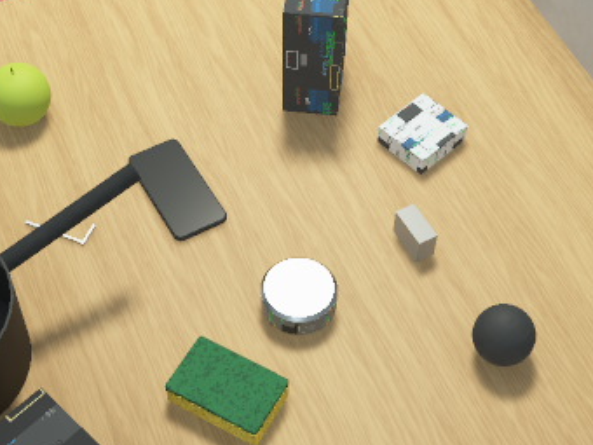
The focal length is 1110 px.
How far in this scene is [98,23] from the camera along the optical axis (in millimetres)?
1499

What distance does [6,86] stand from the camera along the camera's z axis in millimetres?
1335

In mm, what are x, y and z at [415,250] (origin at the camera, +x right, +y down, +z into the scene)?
(135, 32, 1263)

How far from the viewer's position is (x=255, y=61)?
146.0cm

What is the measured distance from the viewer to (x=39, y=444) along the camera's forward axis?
105.7 cm

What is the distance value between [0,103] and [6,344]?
366 mm

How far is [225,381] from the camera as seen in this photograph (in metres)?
1.15

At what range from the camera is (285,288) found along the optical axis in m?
1.21

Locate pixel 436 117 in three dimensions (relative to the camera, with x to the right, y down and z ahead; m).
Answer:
(0.171, -0.128, 1.369)

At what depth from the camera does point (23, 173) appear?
1346 mm

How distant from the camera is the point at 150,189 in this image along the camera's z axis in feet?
4.34
